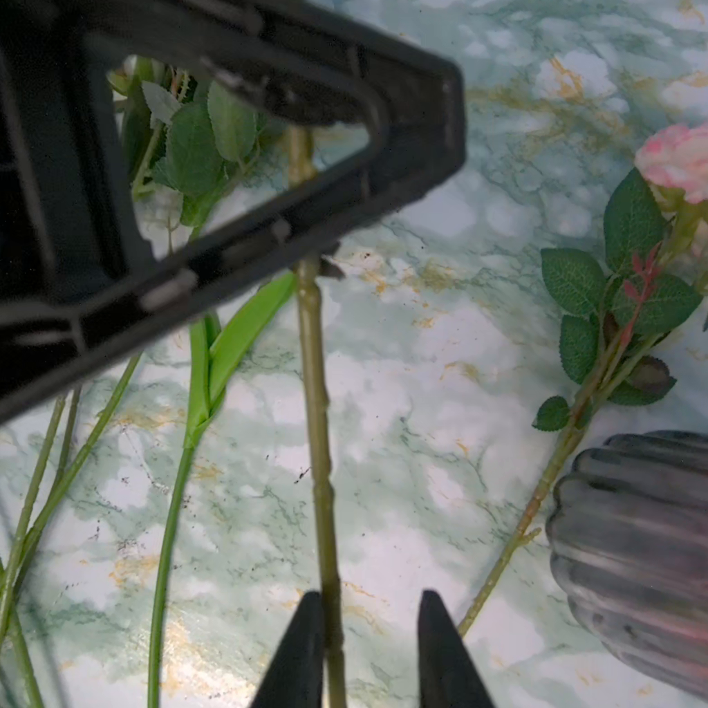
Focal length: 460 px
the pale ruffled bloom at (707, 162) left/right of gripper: Right
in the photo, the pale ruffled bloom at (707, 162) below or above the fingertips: Above
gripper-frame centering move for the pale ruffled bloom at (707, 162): Right by 17.3 centimetres, then up by 6.4 centimetres
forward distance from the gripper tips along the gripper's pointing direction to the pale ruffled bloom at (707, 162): 18.8 centimetres
